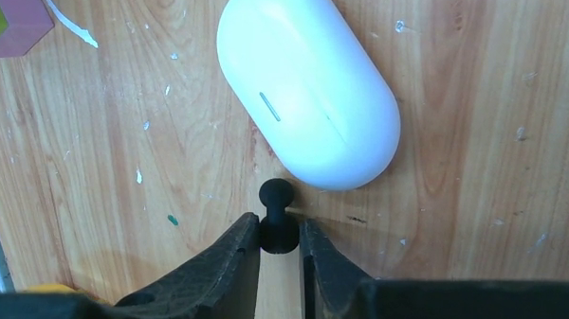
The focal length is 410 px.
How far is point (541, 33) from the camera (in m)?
0.10
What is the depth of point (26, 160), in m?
0.22
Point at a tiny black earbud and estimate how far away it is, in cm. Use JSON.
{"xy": [277, 201], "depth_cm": 14.6}
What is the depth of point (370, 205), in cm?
13.9
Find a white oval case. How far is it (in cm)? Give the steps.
Position in the image: (306, 79)
Edges: (252, 118), (361, 47)
Size in the image = sqrt((361 - 252)^2 + (118 - 47)^2) = 130 px
Real size: about 3.7 cm
Distance = focal length * real size / size in the image = 410 * 3.7 / 130 = 11.7 cm
